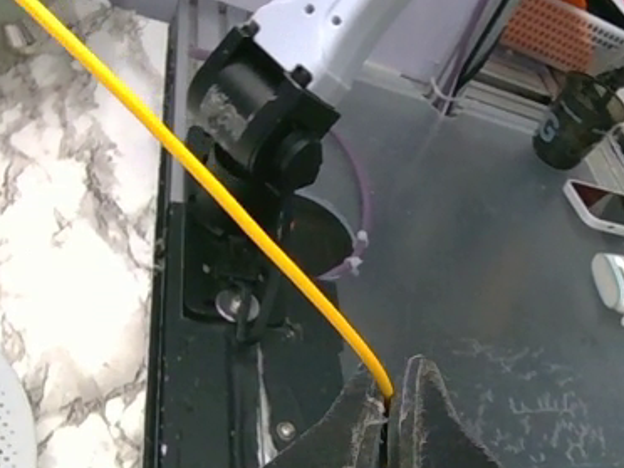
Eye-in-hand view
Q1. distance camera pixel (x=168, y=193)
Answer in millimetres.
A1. Approximately 580 millimetres.

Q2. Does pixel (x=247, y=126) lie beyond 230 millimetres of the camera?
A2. Yes.

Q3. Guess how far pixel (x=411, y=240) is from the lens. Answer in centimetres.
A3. I'd say 64.6 centimetres.

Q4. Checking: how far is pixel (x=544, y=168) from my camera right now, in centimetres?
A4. Roughly 83.7 centimetres.

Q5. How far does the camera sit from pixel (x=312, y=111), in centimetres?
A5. Maybe 46.8 centimetres.

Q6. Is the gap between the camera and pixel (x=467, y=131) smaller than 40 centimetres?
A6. No.

